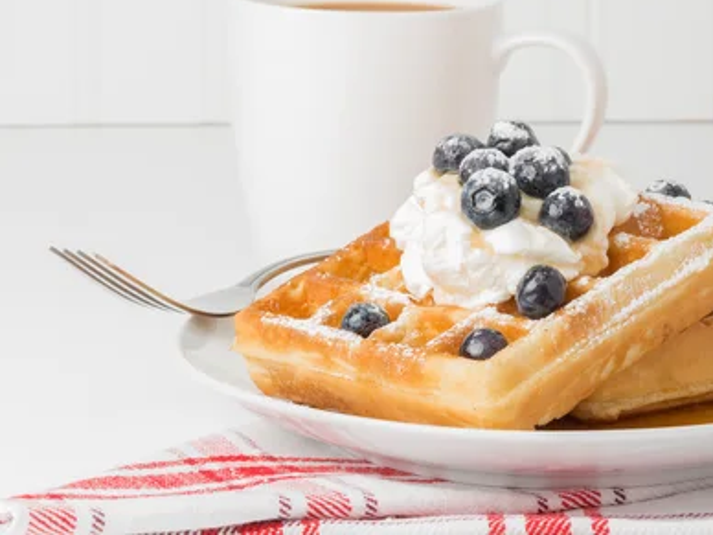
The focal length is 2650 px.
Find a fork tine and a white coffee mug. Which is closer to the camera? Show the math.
Fork tine: at (98, 276), depth ≈ 76.5 cm
White coffee mug: at (362, 94), depth ≈ 86.5 cm
Comparison: 76.5 < 86.5
Closer: fork tine
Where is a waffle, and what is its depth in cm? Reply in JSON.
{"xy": [537, 352], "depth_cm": 66.8}
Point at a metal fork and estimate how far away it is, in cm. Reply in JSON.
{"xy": [175, 304], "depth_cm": 75.1}
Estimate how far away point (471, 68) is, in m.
0.882
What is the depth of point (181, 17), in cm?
126.4
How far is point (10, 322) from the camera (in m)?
0.861
